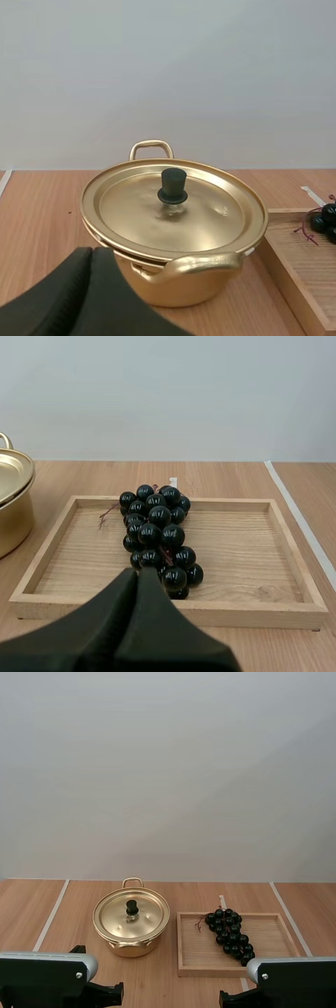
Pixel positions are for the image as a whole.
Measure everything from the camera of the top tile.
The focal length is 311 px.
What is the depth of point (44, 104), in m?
0.438
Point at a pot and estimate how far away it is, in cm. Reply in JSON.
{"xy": [185, 290], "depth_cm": 24.5}
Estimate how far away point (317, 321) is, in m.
0.237
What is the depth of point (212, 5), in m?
0.383
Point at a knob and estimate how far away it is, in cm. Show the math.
Location: (172, 186)
Edges: (172, 167), (172, 205)
Apparent size = 205 − 167 = 38 px
Physical size ≈ 3.4 cm
Depth = focal length × physical size ÷ apparent size = 311 × 3.4 ÷ 38 = 27.8 cm
